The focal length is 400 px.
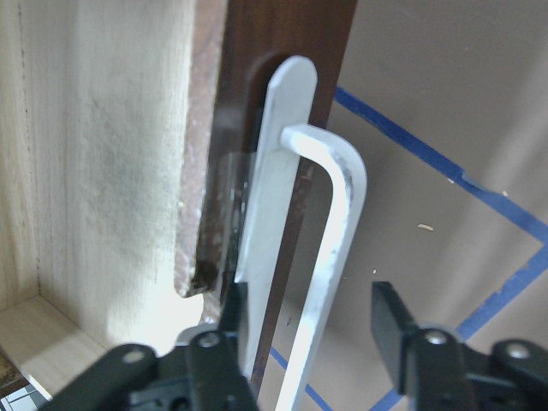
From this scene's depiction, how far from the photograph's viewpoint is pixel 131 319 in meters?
0.277

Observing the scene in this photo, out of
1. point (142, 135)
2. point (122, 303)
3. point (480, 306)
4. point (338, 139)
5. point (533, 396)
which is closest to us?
point (533, 396)

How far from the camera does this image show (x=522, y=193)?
0.228 m

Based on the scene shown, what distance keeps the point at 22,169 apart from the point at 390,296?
29.9cm

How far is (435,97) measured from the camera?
0.799 feet

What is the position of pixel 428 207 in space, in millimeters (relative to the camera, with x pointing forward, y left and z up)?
(263, -97, -2)

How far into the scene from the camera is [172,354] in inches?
4.32

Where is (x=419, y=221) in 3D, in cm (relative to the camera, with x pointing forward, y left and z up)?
(26.9, -9.2, -1.1)

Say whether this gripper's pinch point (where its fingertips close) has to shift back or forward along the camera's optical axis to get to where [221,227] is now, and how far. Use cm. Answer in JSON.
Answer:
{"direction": "back", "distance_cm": 3.1}

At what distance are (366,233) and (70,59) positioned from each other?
225 mm

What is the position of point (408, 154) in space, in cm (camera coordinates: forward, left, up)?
(26.2, -8.3, 3.3)

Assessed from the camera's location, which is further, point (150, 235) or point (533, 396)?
point (150, 235)

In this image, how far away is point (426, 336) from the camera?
0.109 meters

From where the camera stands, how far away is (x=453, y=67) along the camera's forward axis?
0.234 m

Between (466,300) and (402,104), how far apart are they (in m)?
0.135

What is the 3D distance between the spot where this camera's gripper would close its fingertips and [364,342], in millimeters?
185

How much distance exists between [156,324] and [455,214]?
0.670 feet

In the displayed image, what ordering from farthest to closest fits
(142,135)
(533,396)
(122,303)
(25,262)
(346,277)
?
(25,262) > (346,277) > (122,303) > (142,135) > (533,396)

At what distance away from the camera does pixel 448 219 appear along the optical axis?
0.842ft

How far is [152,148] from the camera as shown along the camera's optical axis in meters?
0.215

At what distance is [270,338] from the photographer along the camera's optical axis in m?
0.194

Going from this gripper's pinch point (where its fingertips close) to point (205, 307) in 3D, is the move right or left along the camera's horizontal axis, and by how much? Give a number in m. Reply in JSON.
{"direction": "left", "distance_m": 0.039}

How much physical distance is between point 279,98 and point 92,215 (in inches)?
8.05

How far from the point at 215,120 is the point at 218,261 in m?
0.051

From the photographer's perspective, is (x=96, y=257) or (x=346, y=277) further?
(x=346, y=277)

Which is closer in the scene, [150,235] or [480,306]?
[150,235]

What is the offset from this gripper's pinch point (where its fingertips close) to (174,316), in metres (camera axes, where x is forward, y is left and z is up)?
(0.086, 0.077, -0.030)
